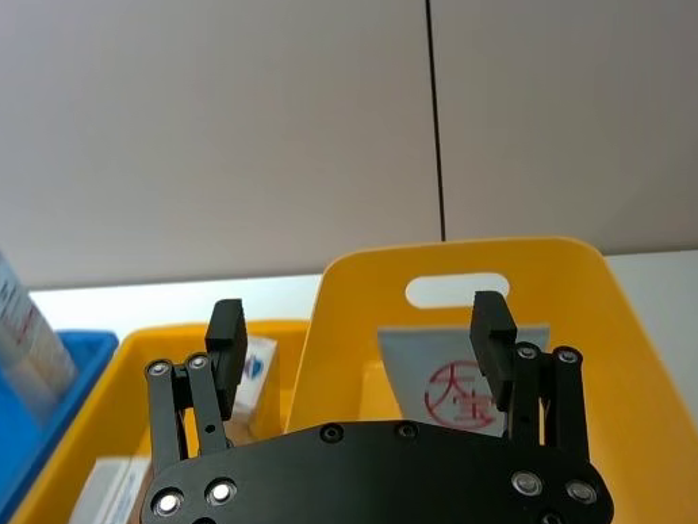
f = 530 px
Estimate depth: point (456,225). Use m. No need to be exact.
Answer: 0.54
point (448,68) or point (471,221) nearer to camera
Answer: point (448,68)
Is it the case that point (361,56) is closer to the camera than point (667,389)?
Answer: no
Please tell me the depth of point (56,169) as seen from the camera. Use m. No need to be exact.
Answer: 0.54
If you measured straight from point (448,68) to point (56,169) with a ruler, what would you get (m)? No need to be exact.
Answer: 0.40
